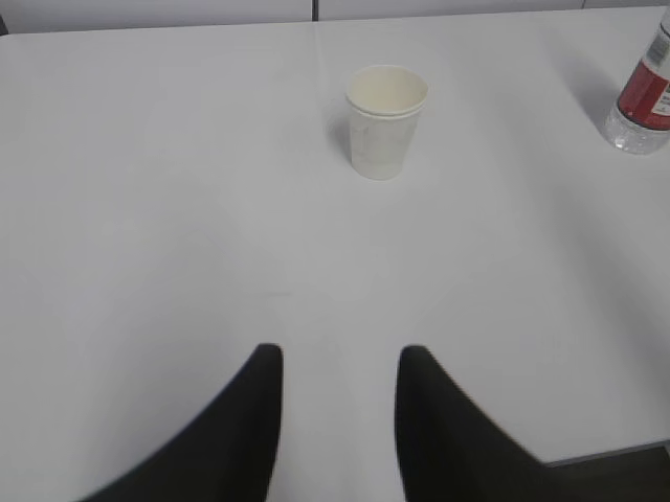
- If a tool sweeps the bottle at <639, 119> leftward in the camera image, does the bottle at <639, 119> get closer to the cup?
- yes
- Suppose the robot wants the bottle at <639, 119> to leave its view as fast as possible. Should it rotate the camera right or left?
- left
